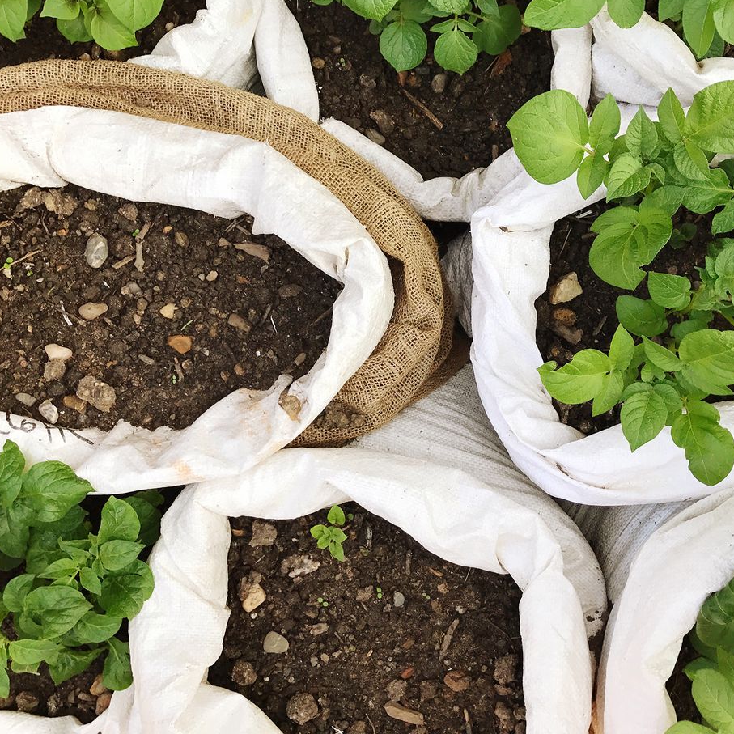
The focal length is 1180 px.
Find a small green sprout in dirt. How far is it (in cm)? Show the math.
Position in the image: (332, 533)
Endpoints: (331, 553), (333, 505)
Apparent size = √((333 − 331)² + (553 − 505)²) = 48 px
Physical size ≈ 4.8 cm
Depth = focal length × physical size ÷ apparent size = 1180 × 4.8 ÷ 48 = 118.0 cm
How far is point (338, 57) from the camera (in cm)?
122.4
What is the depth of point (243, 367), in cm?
118.6
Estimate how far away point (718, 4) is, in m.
0.98
